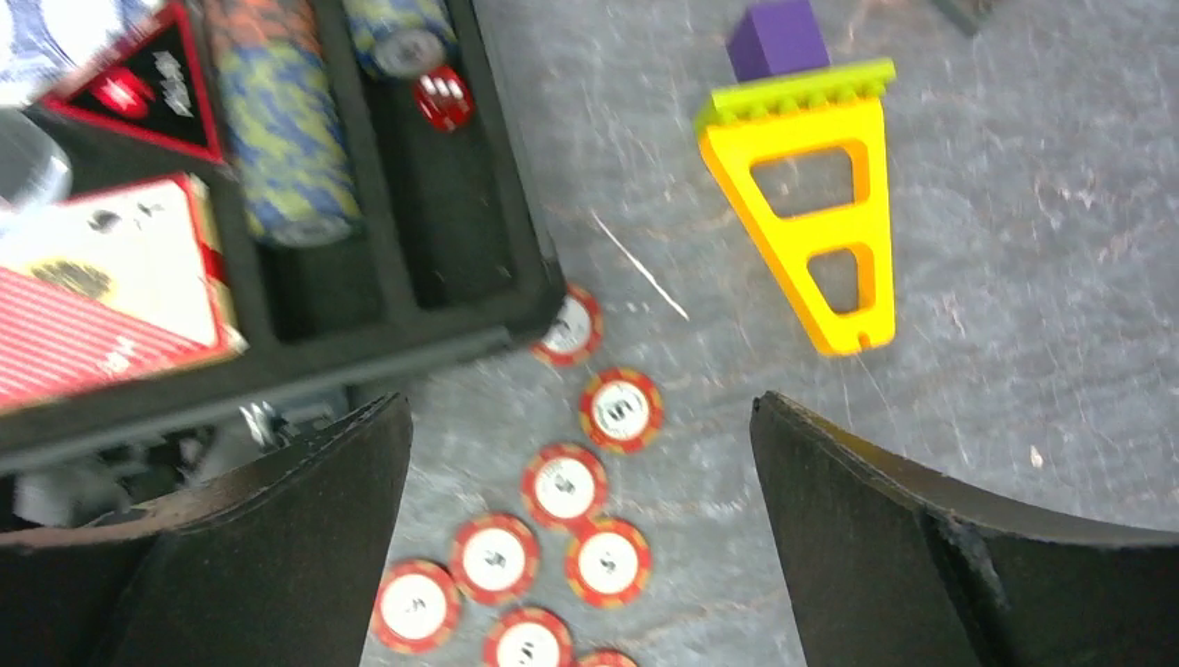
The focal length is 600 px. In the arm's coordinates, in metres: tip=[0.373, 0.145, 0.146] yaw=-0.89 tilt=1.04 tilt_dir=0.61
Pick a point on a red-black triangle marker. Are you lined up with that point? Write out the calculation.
Red-black triangle marker: pixel (136, 93)
Where the gripper would land, going straight down: (547, 414)
Offset right in the picture ≈ -0.151 m
Offset up in the picture ≈ 0.111 m
Picture right, in the arm's axes = (cos(yaw), sin(yaw)) = (cos(-0.89), sin(-0.89)) = (0.629, -0.777)
Picture up, in the arm's axes = (-sin(yaw), cos(yaw)) = (0.777, 0.629)
Move = offset right * picture right + offset up * picture up = -0.151 * (0.629, -0.777) + 0.111 * (0.777, 0.629) = (-0.009, 0.187) m
Target = tip + move = (0.373, 0.145) + (-0.009, 0.187) = (0.364, 0.332) m
Length of the move = sqrt((-0.009)^2 + 0.187^2) = 0.187 m
Lined up (within 0.02 m)? 0.187 >= 0.02, so no
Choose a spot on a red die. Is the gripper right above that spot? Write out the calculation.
Red die: pixel (440, 89)
Where the gripper would land, going straight down: (547, 414)
Offset right in the picture ≈ -0.049 m
Offset up in the picture ≈ 0.130 m
Picture right, in the arm's axes = (cos(yaw), sin(yaw)) = (cos(-0.89), sin(-0.89)) = (0.629, -0.777)
Picture up, in the arm's axes = (-sin(yaw), cos(yaw)) = (0.777, 0.629)
Move = offset right * picture right + offset up * picture up = -0.049 * (0.629, -0.777) + 0.130 * (0.777, 0.629) = (0.070, 0.120) m
Target = tip + move = (0.373, 0.145) + (0.070, 0.120) = (0.443, 0.265) m
Length of the move = sqrt(0.070^2 + 0.120^2) = 0.139 m
Lined up (within 0.02 m)? 0.139 >= 0.02, so no
